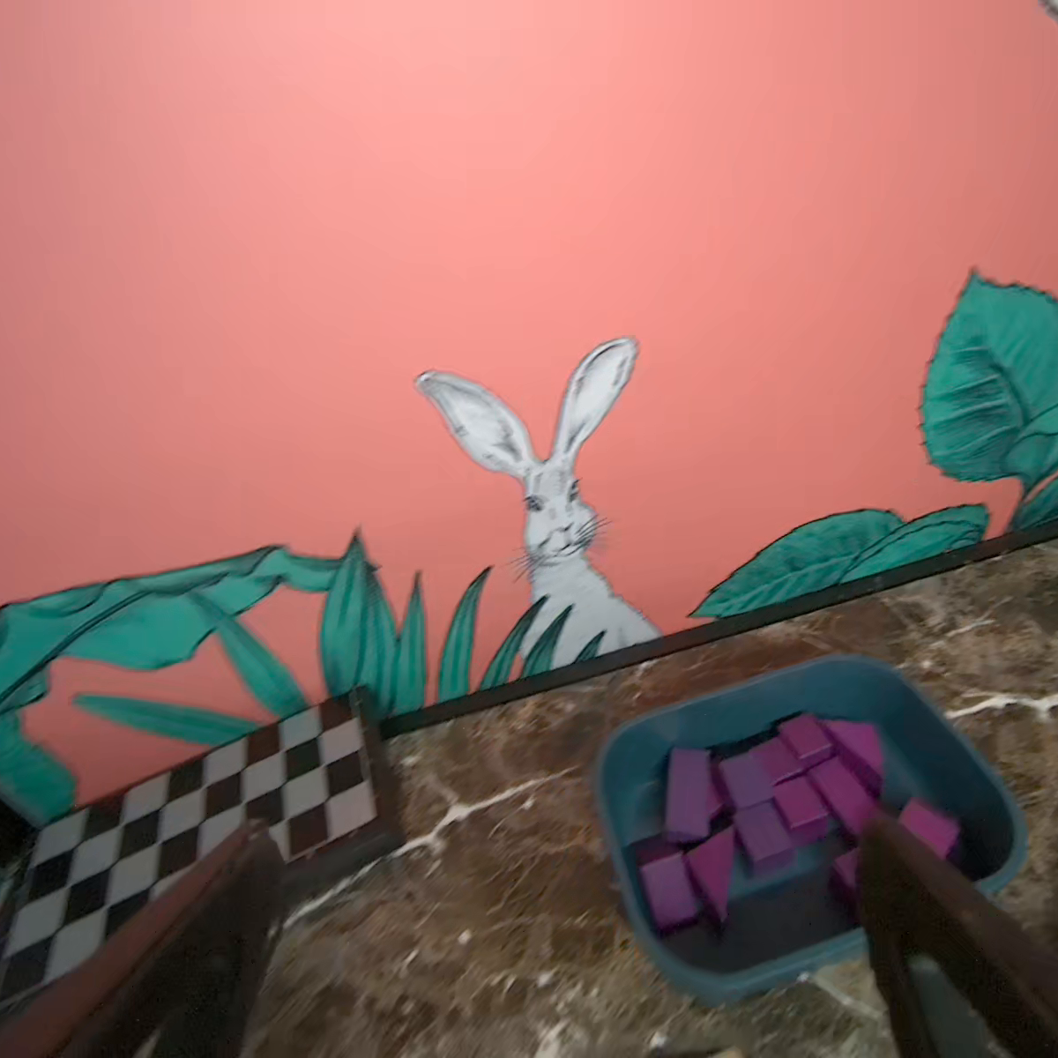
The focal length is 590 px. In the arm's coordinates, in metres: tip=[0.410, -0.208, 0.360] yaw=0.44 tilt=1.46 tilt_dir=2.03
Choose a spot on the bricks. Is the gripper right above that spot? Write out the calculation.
Bricks: pixel (766, 816)
Where the gripper would land: below the image
Error right in the image ≈ 0.097 m
Error up in the image ≈ 0.182 m
Image right, in the arm's axes = (cos(yaw), sin(yaw)) = (cos(0.44), sin(0.44)) = (0.905, 0.426)
Image up, in the arm's axes = (-sin(yaw), cos(yaw)) = (-0.426, 0.905)
Move = error right × image right + error up × image up = 0.097 × (0.905, 0.426) + 0.182 × (-0.426, 0.905) = (0.010, 0.206) m
Goal = tip + move = (0.410, -0.208) + (0.010, 0.206) = (0.420, -0.002) m
Distance to move = √(0.010² + 0.206²) = 0.206 m
Lined up (within 0.02 m)? 0.206 ≥ 0.02, so no
